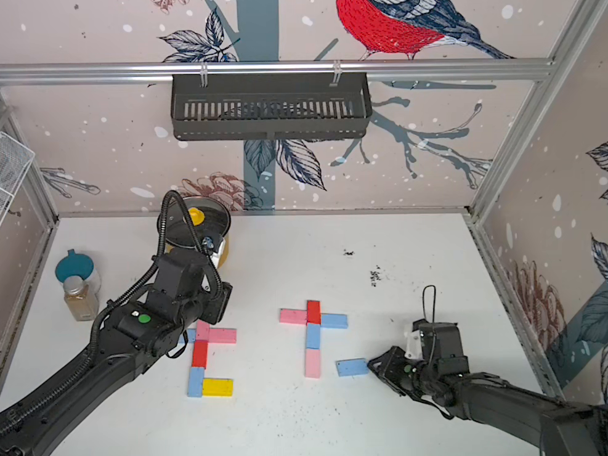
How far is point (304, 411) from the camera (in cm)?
88.4
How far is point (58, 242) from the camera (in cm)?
119.2
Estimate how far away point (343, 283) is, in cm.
108.7
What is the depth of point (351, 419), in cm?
87.6
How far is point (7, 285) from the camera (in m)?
1.142
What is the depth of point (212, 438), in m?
0.855
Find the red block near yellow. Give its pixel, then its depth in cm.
(313, 313), 101.9 cm
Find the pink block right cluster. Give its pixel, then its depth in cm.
(286, 315), 101.5 cm
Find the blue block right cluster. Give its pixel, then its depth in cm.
(340, 321), 100.0 cm
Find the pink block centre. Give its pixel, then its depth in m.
(217, 334), 0.980 m
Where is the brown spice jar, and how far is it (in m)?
(81, 295), 0.963 m
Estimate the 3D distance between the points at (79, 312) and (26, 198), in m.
0.394
